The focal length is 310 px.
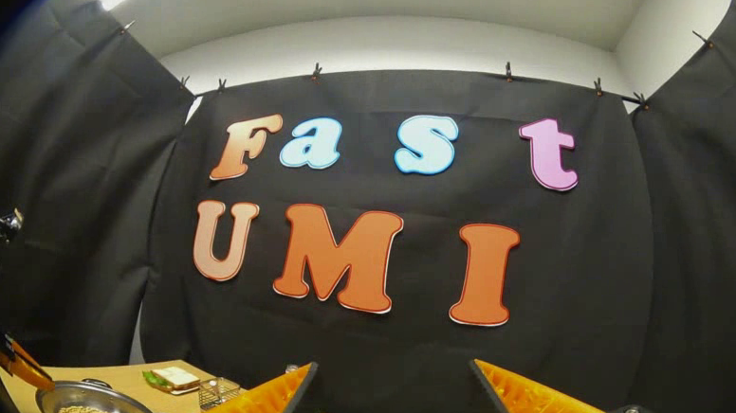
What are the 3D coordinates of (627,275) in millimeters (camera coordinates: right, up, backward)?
(711, -196, -589)

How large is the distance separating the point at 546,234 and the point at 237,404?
0.800 metres

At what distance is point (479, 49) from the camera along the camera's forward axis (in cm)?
173.8

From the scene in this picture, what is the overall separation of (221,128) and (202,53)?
2.042 metres

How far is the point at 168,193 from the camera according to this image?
1.018m

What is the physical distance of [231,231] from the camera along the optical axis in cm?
92.6

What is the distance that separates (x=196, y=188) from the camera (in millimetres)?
1037

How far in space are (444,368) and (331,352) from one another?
0.306 m

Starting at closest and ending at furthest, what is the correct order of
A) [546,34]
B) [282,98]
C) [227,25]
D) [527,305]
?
[527,305]
[282,98]
[546,34]
[227,25]

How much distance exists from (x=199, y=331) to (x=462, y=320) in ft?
2.838

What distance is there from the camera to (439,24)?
1.880 meters

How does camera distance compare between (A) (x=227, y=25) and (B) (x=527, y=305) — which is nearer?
(B) (x=527, y=305)

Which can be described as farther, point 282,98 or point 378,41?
point 378,41

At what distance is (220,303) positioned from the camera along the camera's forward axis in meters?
0.862

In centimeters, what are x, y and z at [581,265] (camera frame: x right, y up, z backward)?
(56.0, -16.5, -64.3)

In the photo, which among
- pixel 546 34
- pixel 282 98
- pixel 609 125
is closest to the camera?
pixel 609 125

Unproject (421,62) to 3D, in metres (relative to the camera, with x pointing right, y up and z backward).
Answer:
(0.326, 1.077, -1.759)

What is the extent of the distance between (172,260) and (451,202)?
3.260ft

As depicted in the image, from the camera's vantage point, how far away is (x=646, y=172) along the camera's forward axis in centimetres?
67.0

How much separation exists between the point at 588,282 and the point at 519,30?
7.272ft

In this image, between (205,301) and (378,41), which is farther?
(378,41)

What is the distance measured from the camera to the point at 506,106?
2.868ft

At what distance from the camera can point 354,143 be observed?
3.020 feet
